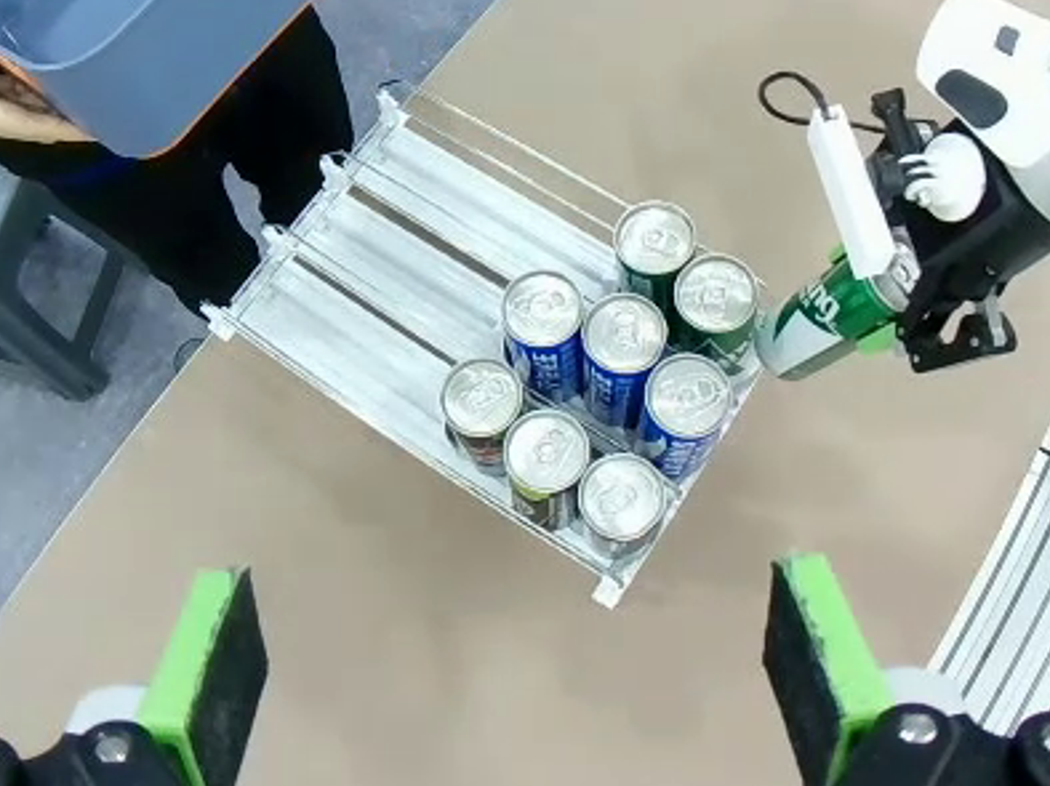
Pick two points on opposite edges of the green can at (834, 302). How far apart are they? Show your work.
Physical size ≈ 4.3 cm
Endpoints: (818, 281), (861, 339)
Size in pixels = √((861 - 818)² + (339 - 281)²) = 72 px
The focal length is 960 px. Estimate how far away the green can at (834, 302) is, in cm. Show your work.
Distance = focal length × physical size / size in pixels = 960 × 4.3 / 72 = 57.3 cm
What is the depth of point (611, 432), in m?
0.668
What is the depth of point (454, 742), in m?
0.613
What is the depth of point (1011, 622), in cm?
73.2
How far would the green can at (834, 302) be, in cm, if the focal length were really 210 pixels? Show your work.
Distance = focal length × physical size / size in pixels = 210 × 4.3 / 72 = 12.5 cm
